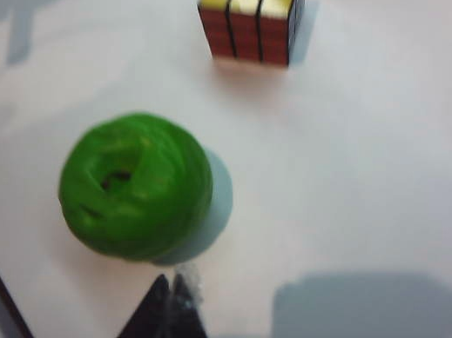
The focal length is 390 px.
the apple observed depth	188 millimetres.
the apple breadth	76 millimetres.
